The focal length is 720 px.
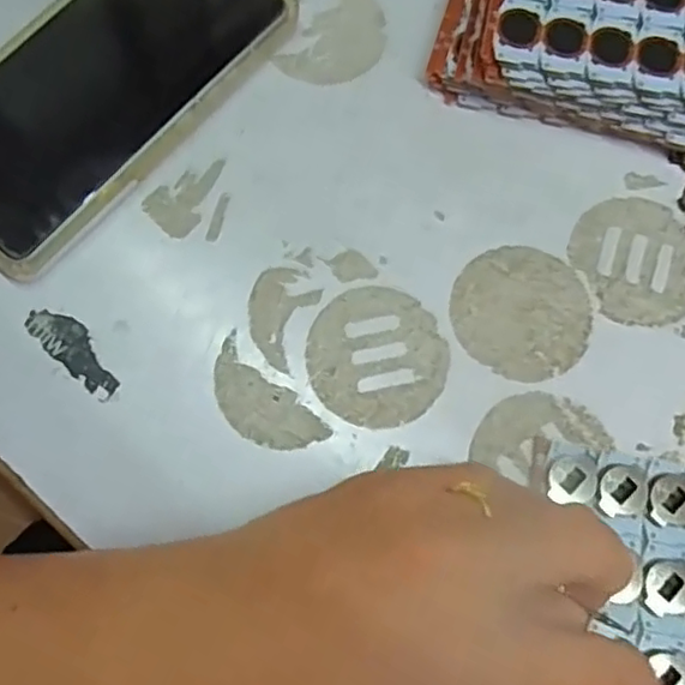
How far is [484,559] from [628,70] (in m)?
0.197

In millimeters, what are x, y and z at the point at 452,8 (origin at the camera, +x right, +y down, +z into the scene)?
(47, -144, 312)

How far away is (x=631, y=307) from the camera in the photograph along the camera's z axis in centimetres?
29.9

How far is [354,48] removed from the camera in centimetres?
31.6

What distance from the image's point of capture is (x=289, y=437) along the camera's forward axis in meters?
0.275

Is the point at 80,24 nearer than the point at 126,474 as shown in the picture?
No

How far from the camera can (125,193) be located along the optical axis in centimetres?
28.4

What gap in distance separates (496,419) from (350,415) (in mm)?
55

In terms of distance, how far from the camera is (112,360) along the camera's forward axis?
10.81 inches

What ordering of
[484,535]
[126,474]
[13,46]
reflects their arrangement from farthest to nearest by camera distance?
[13,46] → [126,474] → [484,535]

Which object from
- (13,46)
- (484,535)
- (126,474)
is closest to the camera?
(484,535)

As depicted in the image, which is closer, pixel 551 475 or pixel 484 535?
pixel 484 535

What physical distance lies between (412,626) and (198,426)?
0.114 metres

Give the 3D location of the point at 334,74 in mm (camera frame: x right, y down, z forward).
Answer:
(-4, -117, 313)

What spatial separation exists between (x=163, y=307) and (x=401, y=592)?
0.467 feet

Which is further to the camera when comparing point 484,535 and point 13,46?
point 13,46

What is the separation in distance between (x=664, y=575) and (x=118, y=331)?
8.59 inches

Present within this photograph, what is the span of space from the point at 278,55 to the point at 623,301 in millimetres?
176

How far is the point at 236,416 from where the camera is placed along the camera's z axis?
0.902ft

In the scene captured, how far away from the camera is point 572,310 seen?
297 millimetres

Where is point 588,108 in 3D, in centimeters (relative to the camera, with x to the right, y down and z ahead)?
(9.9, -9.5, 29.9)

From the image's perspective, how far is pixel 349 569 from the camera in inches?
8.29

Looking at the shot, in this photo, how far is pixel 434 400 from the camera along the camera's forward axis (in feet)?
0.931
